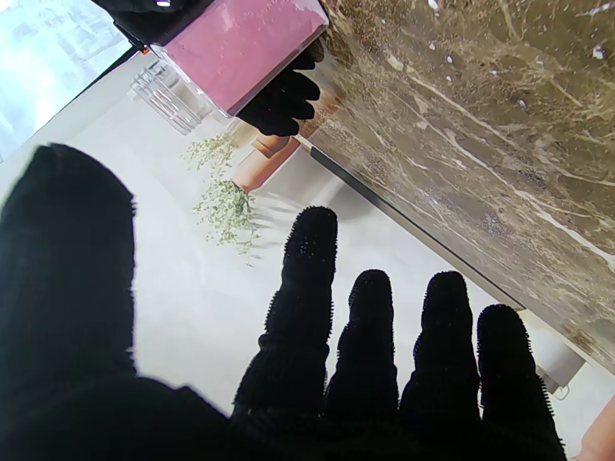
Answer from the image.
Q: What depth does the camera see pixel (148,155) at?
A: From the lens, pixel (148,155) is about 0.905 m away.
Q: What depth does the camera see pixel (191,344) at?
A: From the lens, pixel (191,344) is about 0.672 m away.
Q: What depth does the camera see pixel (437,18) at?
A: From the lens, pixel (437,18) is about 0.173 m away.
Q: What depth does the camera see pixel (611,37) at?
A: From the lens, pixel (611,37) is about 0.116 m away.
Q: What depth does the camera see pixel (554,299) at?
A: From the lens, pixel (554,299) is about 0.319 m away.
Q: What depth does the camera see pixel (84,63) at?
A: From the lens, pixel (84,63) is about 1.895 m away.
